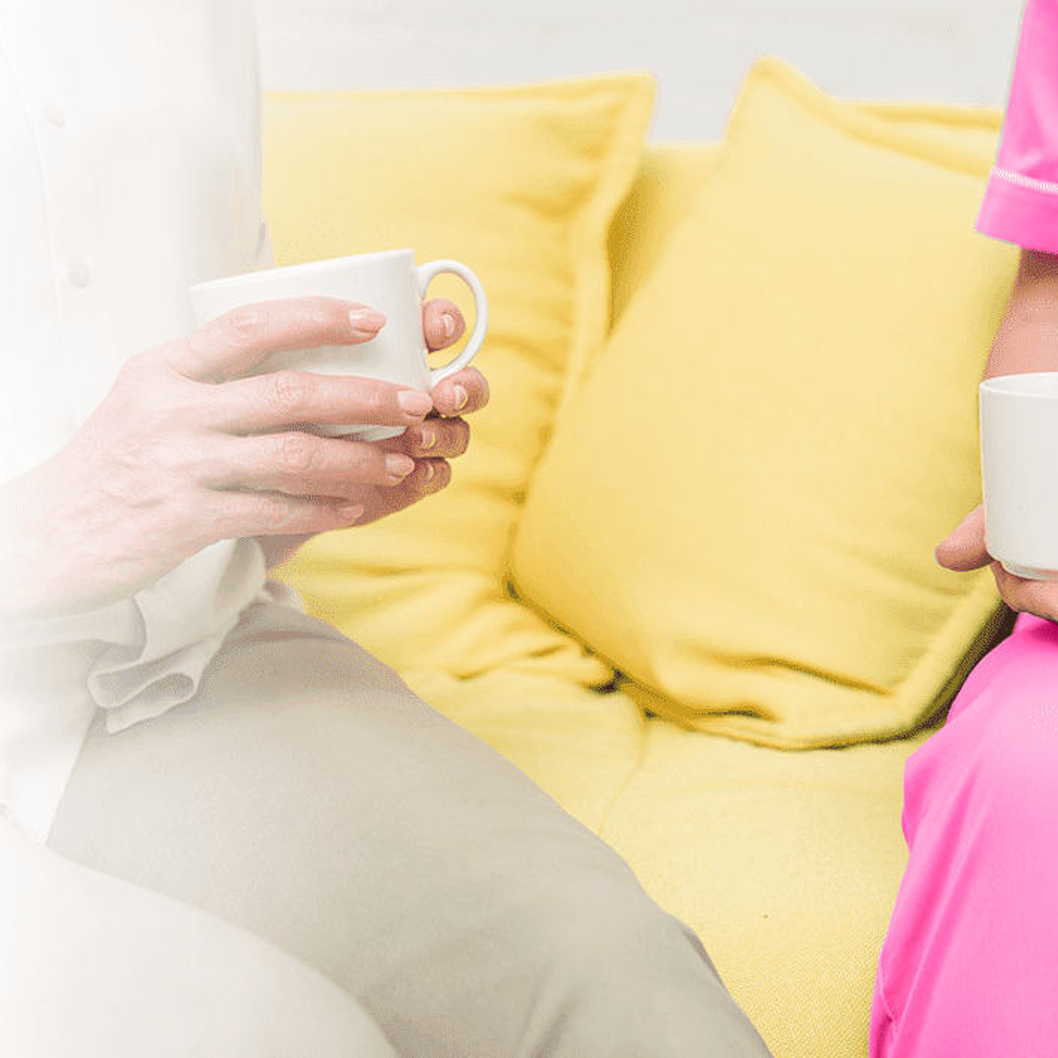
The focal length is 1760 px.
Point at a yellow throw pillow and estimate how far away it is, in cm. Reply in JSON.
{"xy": [784, 434], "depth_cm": 107.1}
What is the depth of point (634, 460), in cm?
111.2
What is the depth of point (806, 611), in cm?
105.7
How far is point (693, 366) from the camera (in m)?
1.107
